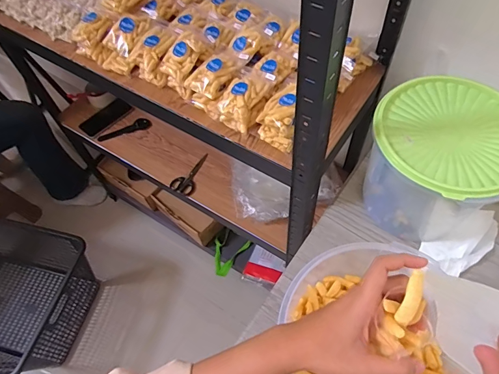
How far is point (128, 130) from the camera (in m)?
1.117
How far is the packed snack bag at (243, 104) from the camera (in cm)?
63.5
